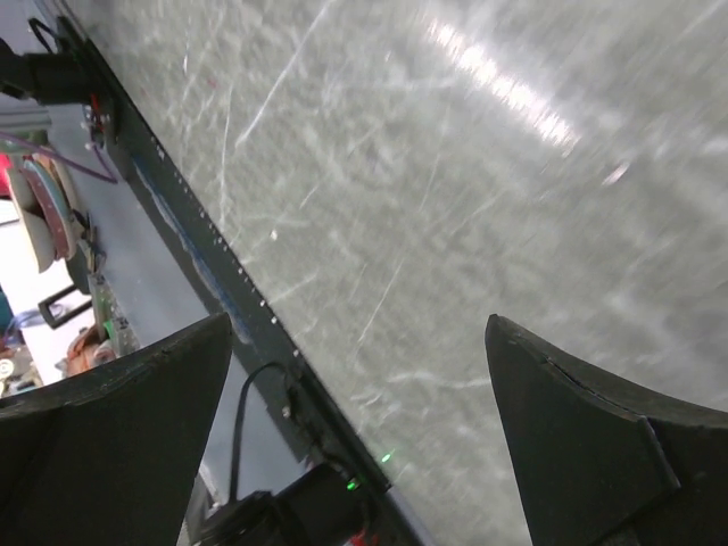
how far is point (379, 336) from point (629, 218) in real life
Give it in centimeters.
About 17.7 centimeters.
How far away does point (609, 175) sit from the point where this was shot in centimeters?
About 17.2 centimeters.
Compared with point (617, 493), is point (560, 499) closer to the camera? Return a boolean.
False
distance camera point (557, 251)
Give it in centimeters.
About 19.6 centimeters.
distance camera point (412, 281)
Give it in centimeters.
About 26.6 centimeters.
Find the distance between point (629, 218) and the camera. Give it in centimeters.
About 17.1 centimeters.
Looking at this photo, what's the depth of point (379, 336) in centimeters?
About 30.5 centimeters.
